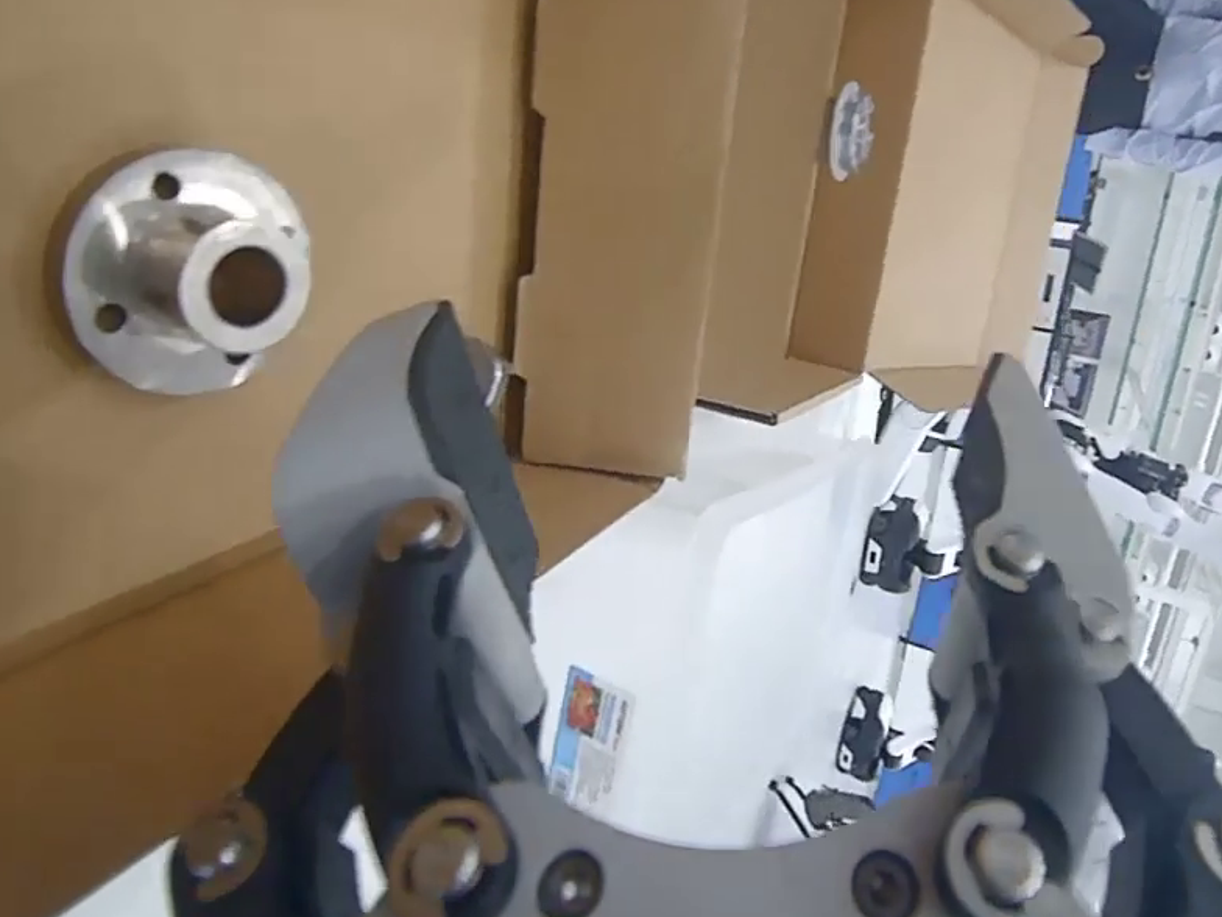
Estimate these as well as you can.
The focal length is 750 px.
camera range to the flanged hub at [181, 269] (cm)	15.1
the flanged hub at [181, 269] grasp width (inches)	2.2
